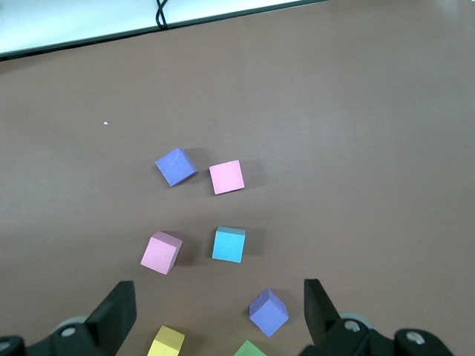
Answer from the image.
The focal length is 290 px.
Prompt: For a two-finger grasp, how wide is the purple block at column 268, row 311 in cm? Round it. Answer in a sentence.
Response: The width across the purple block at column 268, row 311 works out to 7 cm.

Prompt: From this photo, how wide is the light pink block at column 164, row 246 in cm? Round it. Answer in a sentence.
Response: Width-wise, the light pink block at column 164, row 246 comes in at 6 cm.

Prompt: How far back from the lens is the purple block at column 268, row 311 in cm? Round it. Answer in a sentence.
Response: The purple block at column 268, row 311 has a depth from the camera of 60 cm.

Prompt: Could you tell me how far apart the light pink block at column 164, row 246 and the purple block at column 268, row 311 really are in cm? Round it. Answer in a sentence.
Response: A straight line from the light pink block at column 164, row 246 to the purple block at column 268, row 311 would be 26 cm long.

